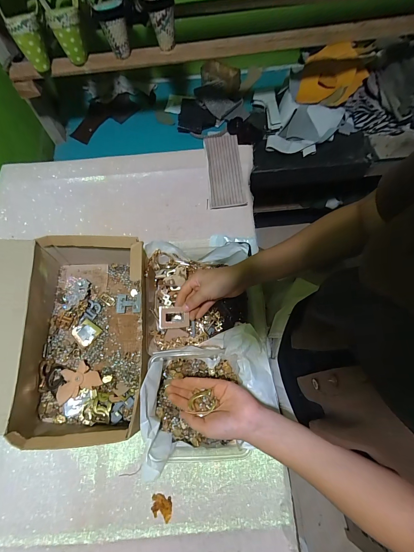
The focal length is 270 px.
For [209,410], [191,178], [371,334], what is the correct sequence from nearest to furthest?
1. [371,334]
2. [209,410]
3. [191,178]

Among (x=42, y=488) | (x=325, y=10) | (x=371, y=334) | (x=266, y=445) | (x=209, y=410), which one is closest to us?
(x=371, y=334)

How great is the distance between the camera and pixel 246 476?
43.2cm

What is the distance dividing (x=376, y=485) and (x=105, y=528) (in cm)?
41.5

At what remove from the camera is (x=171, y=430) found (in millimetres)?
418

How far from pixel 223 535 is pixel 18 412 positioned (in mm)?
382

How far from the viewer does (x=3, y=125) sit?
2.298 feet

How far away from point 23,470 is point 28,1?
978 millimetres

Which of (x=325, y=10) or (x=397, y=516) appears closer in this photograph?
(x=397, y=516)

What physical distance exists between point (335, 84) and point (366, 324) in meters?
0.777

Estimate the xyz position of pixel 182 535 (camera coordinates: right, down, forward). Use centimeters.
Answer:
(-4.0, 42.0, 39.6)

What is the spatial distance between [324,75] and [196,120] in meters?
0.359

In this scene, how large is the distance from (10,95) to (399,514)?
111.3 centimetres

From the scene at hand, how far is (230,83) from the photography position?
874 mm

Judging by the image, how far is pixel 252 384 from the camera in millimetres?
412

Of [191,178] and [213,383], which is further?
[191,178]

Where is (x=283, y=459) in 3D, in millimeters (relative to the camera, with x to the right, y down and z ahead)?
(95, 232, 323)

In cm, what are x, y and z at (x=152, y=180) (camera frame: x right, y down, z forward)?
(-13.2, -22.1, 63.3)

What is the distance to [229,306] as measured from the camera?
0.490m

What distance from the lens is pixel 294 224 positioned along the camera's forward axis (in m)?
1.377

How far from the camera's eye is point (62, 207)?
600 millimetres

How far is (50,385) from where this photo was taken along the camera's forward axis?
18.06 inches

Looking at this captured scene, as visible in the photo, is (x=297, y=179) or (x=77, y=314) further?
(x=297, y=179)
